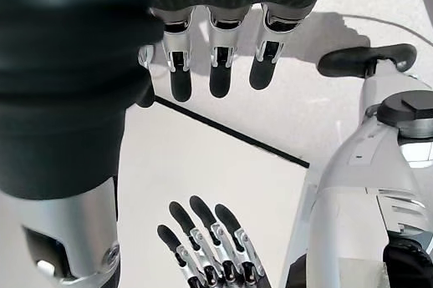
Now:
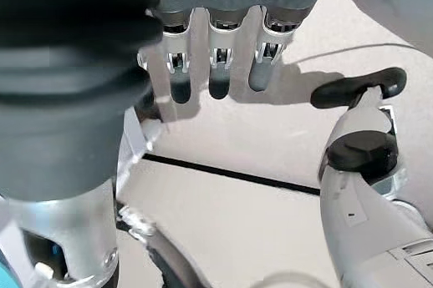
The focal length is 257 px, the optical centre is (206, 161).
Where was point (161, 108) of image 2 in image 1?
hidden
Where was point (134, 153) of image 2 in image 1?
hidden
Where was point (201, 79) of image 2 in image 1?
hidden
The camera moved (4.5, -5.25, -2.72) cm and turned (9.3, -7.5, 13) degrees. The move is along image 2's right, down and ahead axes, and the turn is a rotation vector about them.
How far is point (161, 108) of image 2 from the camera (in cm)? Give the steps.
Match in image 1: hidden, so can't triangulate
Estimated depth ≈ 92.4 cm
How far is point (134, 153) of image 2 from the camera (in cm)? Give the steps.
Match in image 1: hidden, so can't triangulate
Estimated depth ≈ 81.4 cm
